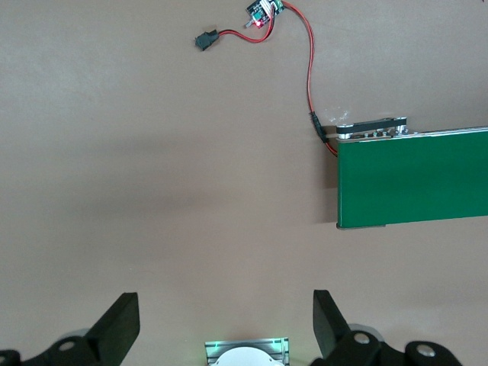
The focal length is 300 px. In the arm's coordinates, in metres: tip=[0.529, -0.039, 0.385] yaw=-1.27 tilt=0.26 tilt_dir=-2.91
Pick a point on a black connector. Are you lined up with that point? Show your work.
Black connector: at (203, 41)
Where the gripper would land: (243, 146)
Gap right in the image ~ -0.058 m
Gap up in the image ~ 0.173 m
Image right, in the arm's axes = (cos(yaw), sin(yaw)) = (cos(-1.27), sin(-1.27)) = (0.296, -0.955)
Image up, in the arm's axes = (-sin(yaw), cos(yaw)) = (0.955, 0.296)
Move = gap right * image right + gap up * image up = -0.058 * (0.296, -0.955) + 0.173 * (0.955, 0.296) = (0.148, 0.107) m
Target = tip + move = (0.529, -0.039) + (0.148, 0.107) = (0.677, 0.068) m
Distance to move = sqrt(0.148**2 + 0.107**2) = 0.183 m
Lined up (within 0.02 m)? 0.183 >= 0.02, so no
